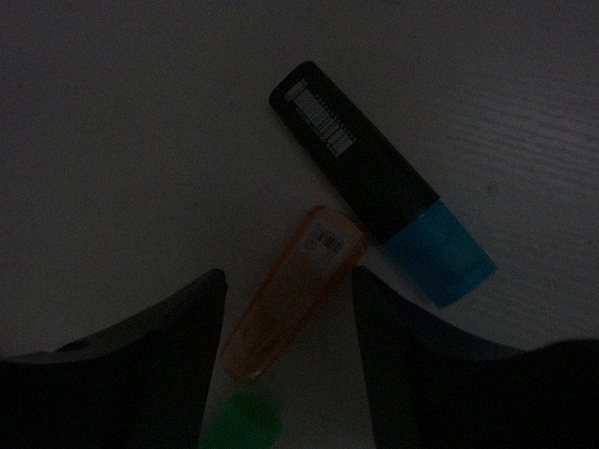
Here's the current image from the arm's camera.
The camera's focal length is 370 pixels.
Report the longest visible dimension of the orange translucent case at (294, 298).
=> 82 millimeters
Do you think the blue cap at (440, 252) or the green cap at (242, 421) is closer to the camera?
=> the blue cap
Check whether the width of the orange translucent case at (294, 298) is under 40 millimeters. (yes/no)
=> yes
